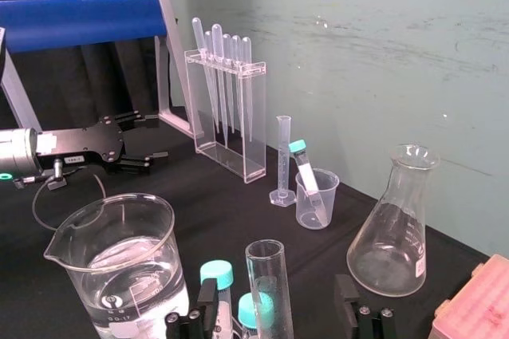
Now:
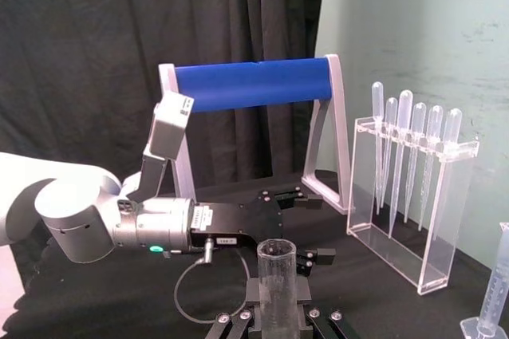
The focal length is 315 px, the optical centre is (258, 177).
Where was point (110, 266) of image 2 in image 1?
out of view
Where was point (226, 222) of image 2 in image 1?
[70, 143]
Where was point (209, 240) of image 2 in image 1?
[57, 160]
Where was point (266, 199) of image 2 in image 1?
[107, 122]
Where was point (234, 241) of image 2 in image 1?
[81, 158]
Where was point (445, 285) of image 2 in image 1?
[264, 174]
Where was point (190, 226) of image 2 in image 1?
[35, 150]
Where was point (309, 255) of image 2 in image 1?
[147, 159]
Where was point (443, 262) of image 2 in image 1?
[259, 157]
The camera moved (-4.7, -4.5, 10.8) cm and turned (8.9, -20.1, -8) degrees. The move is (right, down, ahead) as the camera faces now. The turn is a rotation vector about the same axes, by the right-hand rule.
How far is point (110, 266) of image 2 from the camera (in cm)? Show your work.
Match in image 1: out of view, so can't triangulate
Estimated depth ≈ 46.7 cm
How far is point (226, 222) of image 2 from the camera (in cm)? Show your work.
Match in image 1: (70, 143)
Lens distortion: small
With the camera's turn undone = (70, 143) rotated by (-8.9, 20.1, 8) degrees = (201, 178)
Parallax in y = 178 - 222 = -44 px
Pixels from centre = 178 - 177 = 1 px
Depth = (focal length · move down - pixels from centre · move ahead) / parallax = (315 · (-4.5) - 1 · 10.8) / (-44) = (-1417.5 - 10.8) / (-44) = -1428.3 / (-44) = 32.5 cm
